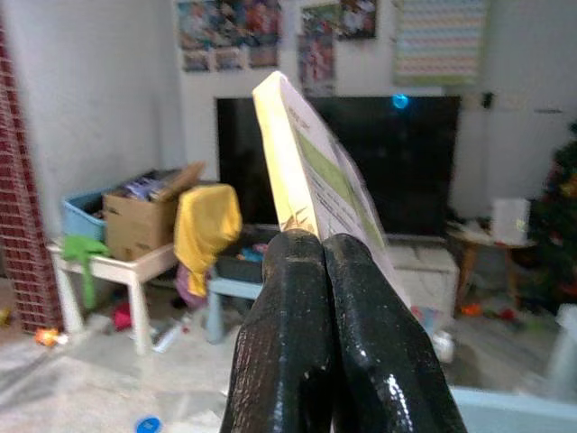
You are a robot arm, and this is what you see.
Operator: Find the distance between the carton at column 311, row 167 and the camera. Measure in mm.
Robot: Roughly 123 millimeters.
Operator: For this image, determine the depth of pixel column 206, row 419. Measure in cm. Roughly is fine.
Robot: It's about 113 centimeters away.
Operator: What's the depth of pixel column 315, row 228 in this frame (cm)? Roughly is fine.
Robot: Close to 10 centimeters.
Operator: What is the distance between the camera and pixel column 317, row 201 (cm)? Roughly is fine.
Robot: 11 centimeters or so.
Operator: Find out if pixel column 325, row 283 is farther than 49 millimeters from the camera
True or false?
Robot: True
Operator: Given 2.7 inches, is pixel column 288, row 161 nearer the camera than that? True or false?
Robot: False
